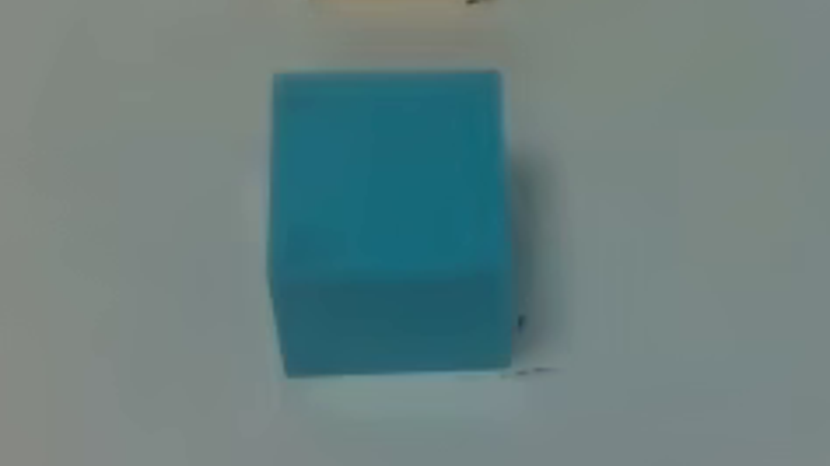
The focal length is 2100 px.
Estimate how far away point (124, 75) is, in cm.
42.6
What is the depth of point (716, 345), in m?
0.388
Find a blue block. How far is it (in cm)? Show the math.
Pixel: (393, 194)
Endpoints: (384, 75), (395, 372)
Apparent size = √((395 − 384)² + (372 − 75)²) = 297 px
Real size ≈ 5.4 cm
Distance = focal length × real size / apparent size = 2100 × 5.4 / 297 = 38.2 cm
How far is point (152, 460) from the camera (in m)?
0.374
